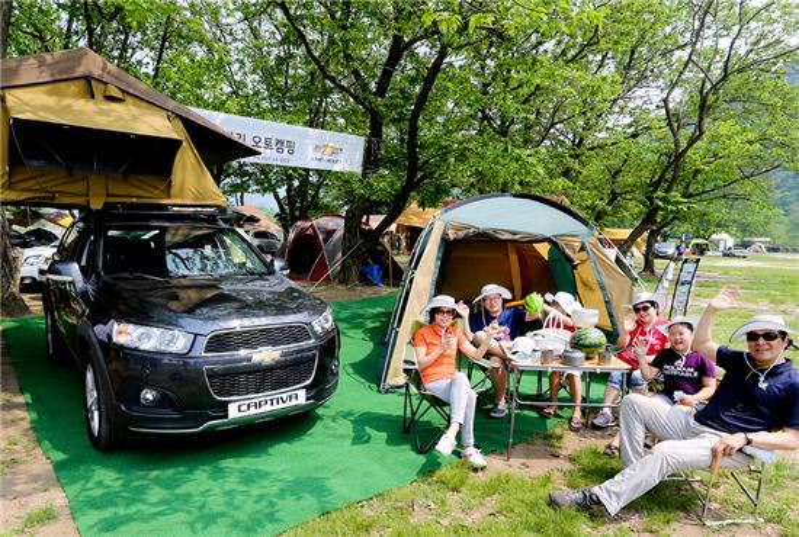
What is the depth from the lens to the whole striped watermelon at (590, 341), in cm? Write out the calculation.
Edge pixels: (569, 340), (606, 339)
Real span across the line of sight ≈ 31.4 cm
Span in the image = √((606 - 569)² + (340 - 339)²) = 37 px
Focal length ≈ 490 px
Depth = focal length · real span / span in the image = 490 · 31.4 / 37 = 415.8 cm
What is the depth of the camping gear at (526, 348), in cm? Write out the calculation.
Edge pixels: (510, 349), (538, 349)
Real span across the line of sight ≈ 23.9 cm
Span in the image = 538 - 510 = 28 px
Depth = focal length · real span / span in the image = 490 · 23.9 / 28 = 418.2 cm
